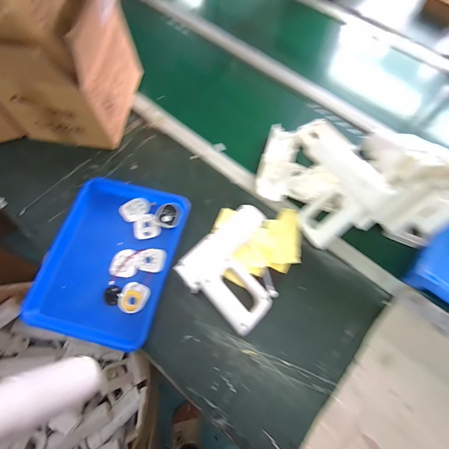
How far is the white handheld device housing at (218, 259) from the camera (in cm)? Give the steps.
Edge pixels: (191, 292), (265, 218)
True size ≈ 21.7 cm
Apparent size = √((265 − 191)² + (292 − 218)²) = 105 px
Focal length ≈ 280 px
Depth = focal length × true size / apparent size = 280 × 21.7 / 105 = 57.9 cm
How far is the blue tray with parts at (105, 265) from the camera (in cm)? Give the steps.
Edge pixels: (130, 183), (76, 339)
True size ≈ 35.5 cm
Apparent size = √((130 − 76)² + (339 − 183)²) = 165 px
Depth = focal length × true size / apparent size = 280 × 35.5 / 165 = 60.2 cm
